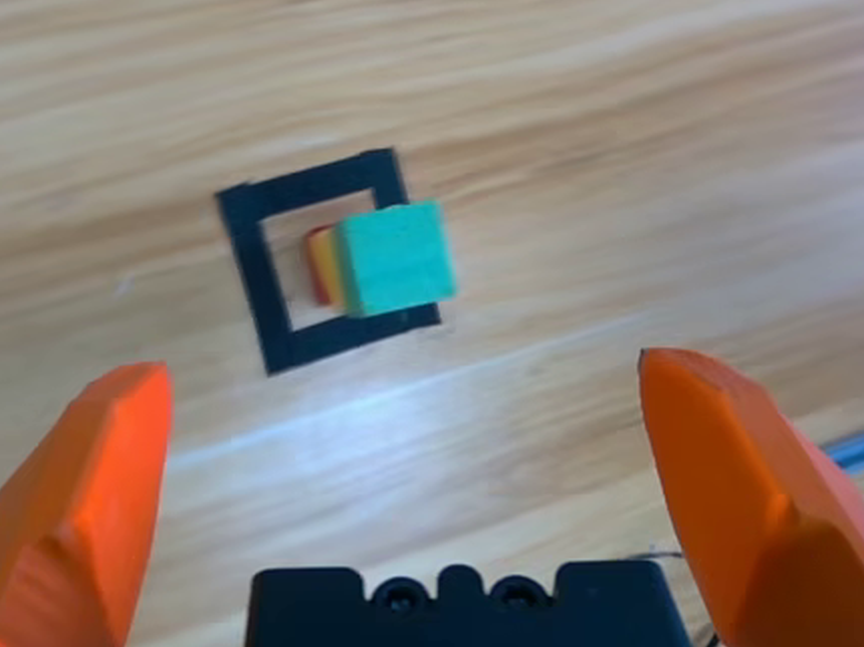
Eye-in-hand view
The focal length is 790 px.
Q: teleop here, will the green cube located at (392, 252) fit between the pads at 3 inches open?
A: yes
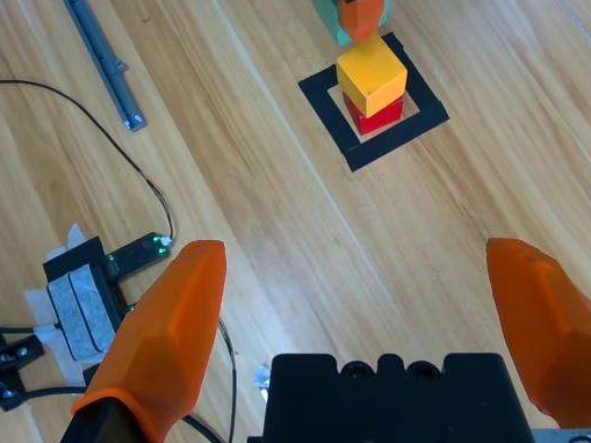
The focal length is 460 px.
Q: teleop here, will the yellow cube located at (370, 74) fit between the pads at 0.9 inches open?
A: no
